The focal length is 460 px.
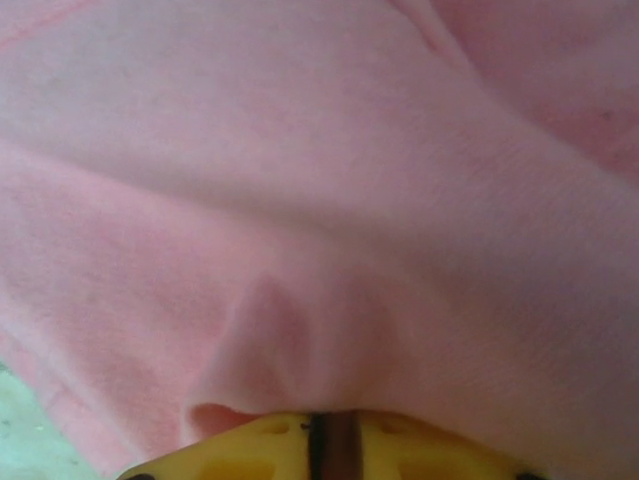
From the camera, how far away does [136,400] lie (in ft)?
0.337

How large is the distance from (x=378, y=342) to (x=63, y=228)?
7.5cm

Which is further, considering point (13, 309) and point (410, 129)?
point (13, 309)

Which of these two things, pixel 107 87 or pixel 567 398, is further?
pixel 107 87

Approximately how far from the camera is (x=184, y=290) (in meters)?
0.098

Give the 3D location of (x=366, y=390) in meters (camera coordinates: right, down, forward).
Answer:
(0.008, 0.027, 0.081)

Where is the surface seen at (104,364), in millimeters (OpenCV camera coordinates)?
(-48, 28, 104)

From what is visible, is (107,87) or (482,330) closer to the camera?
(482,330)

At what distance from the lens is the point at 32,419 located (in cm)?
11.9

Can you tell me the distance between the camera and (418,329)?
0.258 feet

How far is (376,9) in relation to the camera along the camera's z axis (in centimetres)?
7.9

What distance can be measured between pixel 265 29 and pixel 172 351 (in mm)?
68

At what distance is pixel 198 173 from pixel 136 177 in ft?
0.052

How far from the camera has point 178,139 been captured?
0.298 ft

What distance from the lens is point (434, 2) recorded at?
0.076 m

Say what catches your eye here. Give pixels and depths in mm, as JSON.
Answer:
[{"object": "pink tee", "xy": [311, 177], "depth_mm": 83}]

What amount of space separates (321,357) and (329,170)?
3.4cm

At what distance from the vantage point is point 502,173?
0.246 feet
